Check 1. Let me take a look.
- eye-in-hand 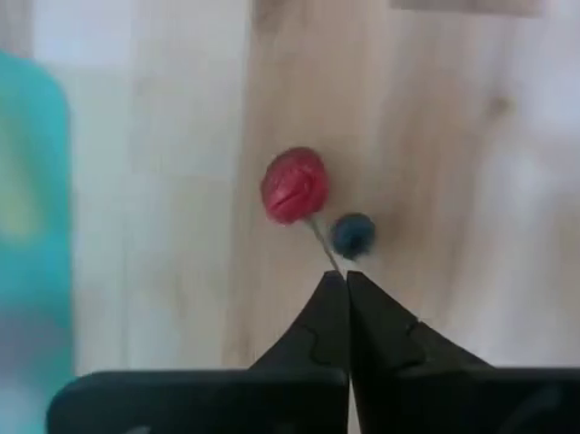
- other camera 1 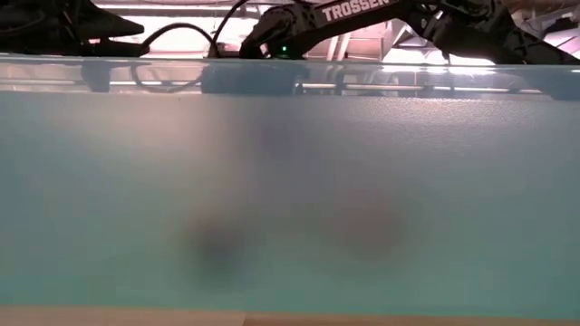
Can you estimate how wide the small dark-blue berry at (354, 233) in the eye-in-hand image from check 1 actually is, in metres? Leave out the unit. 0.014
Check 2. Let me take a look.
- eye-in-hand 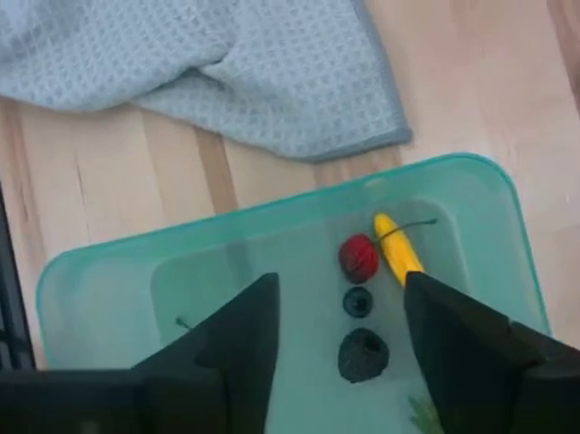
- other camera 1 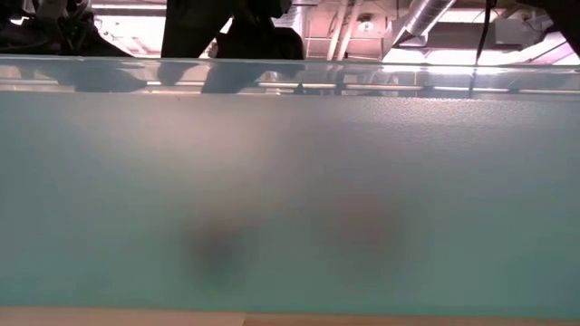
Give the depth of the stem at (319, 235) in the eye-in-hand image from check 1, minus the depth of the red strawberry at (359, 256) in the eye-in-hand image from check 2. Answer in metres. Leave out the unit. -0.059
